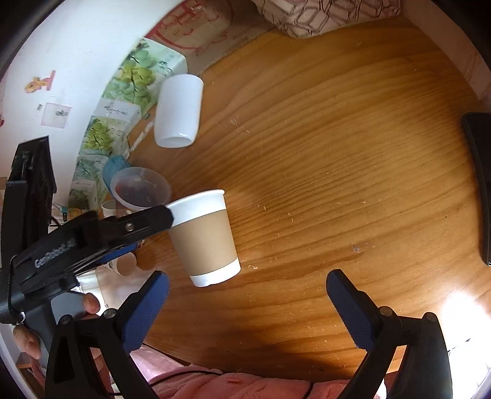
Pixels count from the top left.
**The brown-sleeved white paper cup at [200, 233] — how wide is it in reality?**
My estimate is 2.2 inches.

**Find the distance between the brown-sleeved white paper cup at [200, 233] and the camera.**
It's 6.3 inches away.

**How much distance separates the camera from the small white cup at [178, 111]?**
Roughly 7.3 inches from the viewpoint.

